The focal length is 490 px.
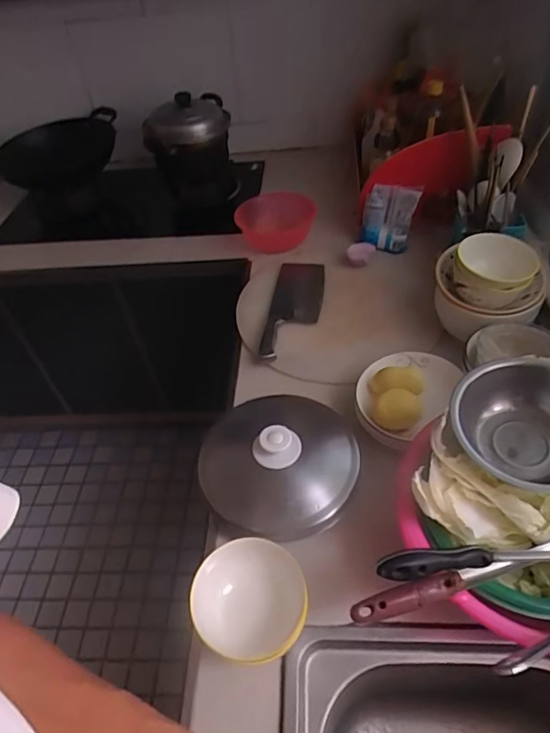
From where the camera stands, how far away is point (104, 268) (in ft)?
3.838

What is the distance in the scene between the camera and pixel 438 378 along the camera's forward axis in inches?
31.53

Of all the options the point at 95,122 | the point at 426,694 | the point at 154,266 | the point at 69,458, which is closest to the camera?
the point at 426,694

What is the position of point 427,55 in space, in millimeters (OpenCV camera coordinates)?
(343, -702, 1095)

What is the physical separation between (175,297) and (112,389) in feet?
1.854

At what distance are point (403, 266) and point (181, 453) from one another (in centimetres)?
95.0

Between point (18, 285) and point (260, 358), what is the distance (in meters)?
0.742

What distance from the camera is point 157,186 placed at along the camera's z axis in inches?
51.81

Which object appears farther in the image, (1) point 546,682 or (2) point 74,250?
(2) point 74,250

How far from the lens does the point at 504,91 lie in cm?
94.0

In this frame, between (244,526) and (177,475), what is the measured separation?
0.965m

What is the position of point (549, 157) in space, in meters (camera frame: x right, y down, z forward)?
(0.515, -0.392, 0.912)

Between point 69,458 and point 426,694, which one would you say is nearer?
point 426,694

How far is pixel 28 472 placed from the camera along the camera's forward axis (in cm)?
163.9

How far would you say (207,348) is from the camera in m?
1.555

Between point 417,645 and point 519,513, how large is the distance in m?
0.195

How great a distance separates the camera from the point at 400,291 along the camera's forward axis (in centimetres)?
96.5

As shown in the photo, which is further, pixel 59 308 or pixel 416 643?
pixel 59 308

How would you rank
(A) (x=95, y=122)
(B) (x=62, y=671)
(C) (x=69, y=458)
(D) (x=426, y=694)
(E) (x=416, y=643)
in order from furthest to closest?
1. (C) (x=69, y=458)
2. (A) (x=95, y=122)
3. (D) (x=426, y=694)
4. (E) (x=416, y=643)
5. (B) (x=62, y=671)

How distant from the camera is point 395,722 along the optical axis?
66.0 centimetres

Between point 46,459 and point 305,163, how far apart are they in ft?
4.511

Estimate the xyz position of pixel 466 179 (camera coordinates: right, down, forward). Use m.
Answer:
(0.394, -0.386, 1.002)

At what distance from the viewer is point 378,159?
3.343ft
